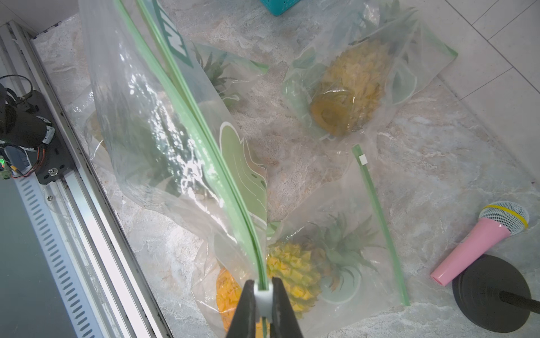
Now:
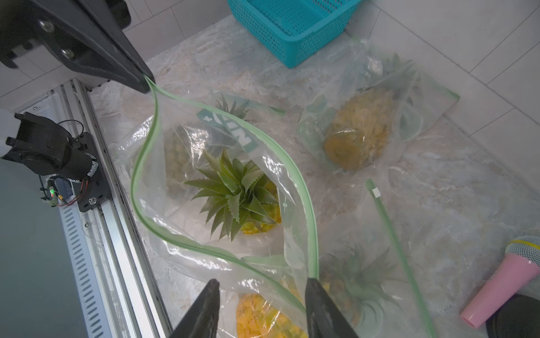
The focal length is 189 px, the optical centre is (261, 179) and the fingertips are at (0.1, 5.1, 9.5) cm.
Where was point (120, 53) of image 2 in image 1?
out of view
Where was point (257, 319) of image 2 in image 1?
[236, 290]
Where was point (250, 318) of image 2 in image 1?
[230, 288]
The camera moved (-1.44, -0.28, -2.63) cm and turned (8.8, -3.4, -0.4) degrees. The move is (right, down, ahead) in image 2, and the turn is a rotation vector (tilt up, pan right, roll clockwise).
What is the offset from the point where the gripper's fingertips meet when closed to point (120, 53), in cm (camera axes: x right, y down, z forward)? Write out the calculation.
In image 1: out of view, so can't triangulate
Depth ≈ 13.8 cm
Right of the camera ≈ -10.3 cm
Down from the camera ≈ -8.6 cm
Offset = (right, down, depth) - fingertips = (-10.3, -8.6, 13.8) - (0.1, 5.1, 9.5) = (-10.4, -13.7, 4.3) cm
Between the fingers? no
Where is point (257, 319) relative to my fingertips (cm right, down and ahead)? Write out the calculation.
In image 1: (236, 290)
Lens distortion: small, but non-square pixels can throw off triangulation
Depth ≈ 28.8 cm
Right of the camera ≈ -0.7 cm
Down from the camera ≈ 19.8 cm
Offset = (right, down, depth) - fingertips = (-0.7, 19.8, 28.8) - (0.1, 5.1, 9.5) = (-0.8, 14.7, 19.3) cm
Between the fingers? no
